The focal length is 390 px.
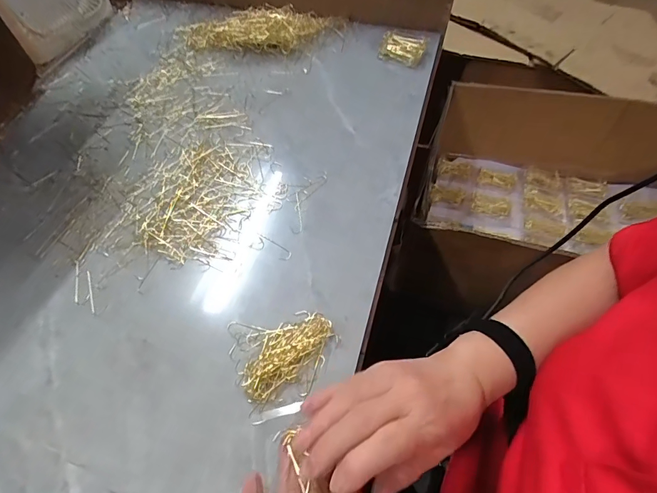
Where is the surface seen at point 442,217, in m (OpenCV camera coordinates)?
(0.217, -0.056, 0.745)

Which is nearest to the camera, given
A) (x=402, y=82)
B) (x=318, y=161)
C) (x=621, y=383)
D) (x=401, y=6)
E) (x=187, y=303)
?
(x=621, y=383)

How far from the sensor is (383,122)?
529mm

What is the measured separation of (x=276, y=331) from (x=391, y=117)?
0.33m

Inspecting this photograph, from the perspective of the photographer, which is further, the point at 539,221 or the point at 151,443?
the point at 539,221

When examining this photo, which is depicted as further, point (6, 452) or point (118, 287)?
point (118, 287)

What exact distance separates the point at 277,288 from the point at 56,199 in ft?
1.02

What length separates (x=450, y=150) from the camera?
0.84 meters

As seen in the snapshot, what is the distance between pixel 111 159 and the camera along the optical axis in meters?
0.52

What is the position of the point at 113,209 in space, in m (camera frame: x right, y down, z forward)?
(-0.258, -0.044, 0.469)

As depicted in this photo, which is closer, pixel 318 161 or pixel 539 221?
pixel 318 161

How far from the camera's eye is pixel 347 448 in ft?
0.80

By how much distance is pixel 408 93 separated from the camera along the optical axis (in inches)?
21.73

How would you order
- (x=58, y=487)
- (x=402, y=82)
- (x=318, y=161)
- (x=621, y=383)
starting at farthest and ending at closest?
(x=402, y=82), (x=318, y=161), (x=58, y=487), (x=621, y=383)

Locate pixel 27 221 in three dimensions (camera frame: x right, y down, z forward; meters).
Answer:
(-0.355, -0.030, 0.461)

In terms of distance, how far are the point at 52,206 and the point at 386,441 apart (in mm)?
471

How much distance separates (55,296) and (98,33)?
54.8cm

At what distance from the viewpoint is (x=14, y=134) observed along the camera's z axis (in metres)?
0.55

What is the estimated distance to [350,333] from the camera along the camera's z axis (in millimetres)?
368

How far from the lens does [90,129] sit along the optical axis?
56.3cm

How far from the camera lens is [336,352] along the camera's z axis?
0.36 m

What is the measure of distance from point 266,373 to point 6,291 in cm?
30.1

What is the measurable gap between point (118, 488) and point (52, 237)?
0.29 meters
